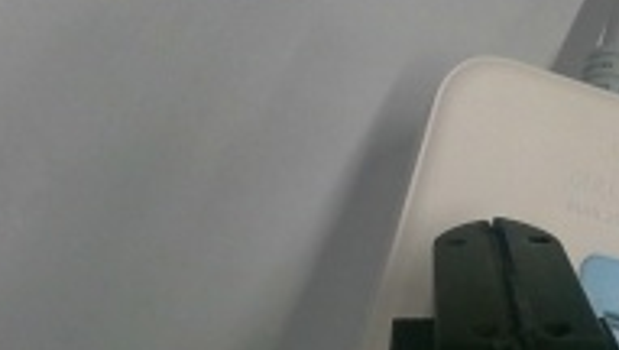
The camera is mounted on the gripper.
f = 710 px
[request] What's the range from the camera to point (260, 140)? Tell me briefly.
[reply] 15cm.
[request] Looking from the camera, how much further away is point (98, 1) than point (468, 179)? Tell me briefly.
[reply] 5cm farther.
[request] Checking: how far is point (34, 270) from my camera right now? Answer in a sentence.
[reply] It's 14cm away.
